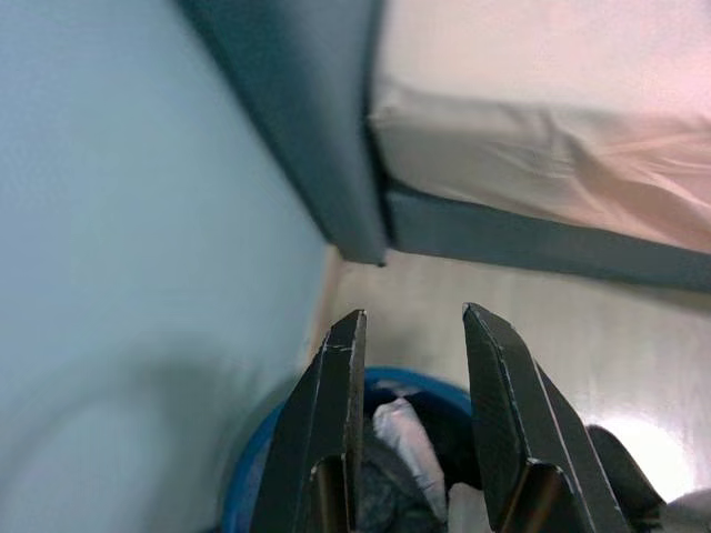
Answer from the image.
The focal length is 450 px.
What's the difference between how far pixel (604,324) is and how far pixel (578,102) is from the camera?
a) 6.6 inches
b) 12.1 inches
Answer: b) 12.1 inches
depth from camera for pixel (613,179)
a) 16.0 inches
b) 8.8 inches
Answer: a) 16.0 inches
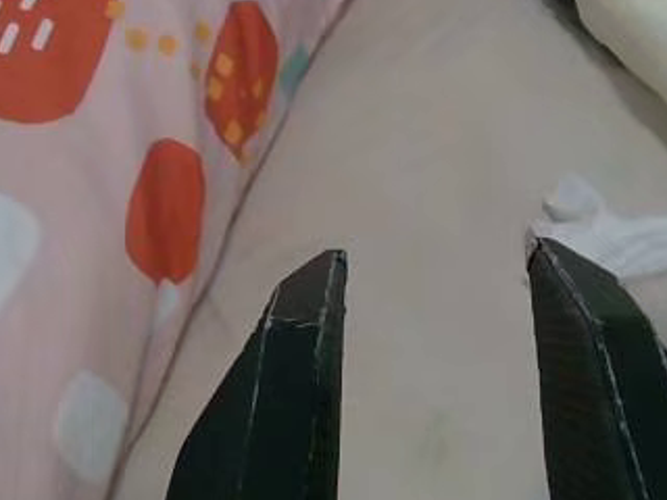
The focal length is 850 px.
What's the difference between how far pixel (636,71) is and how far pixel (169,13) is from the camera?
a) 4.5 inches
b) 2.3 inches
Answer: b) 2.3 inches
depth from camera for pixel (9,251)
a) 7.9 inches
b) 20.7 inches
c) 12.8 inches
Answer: c) 12.8 inches
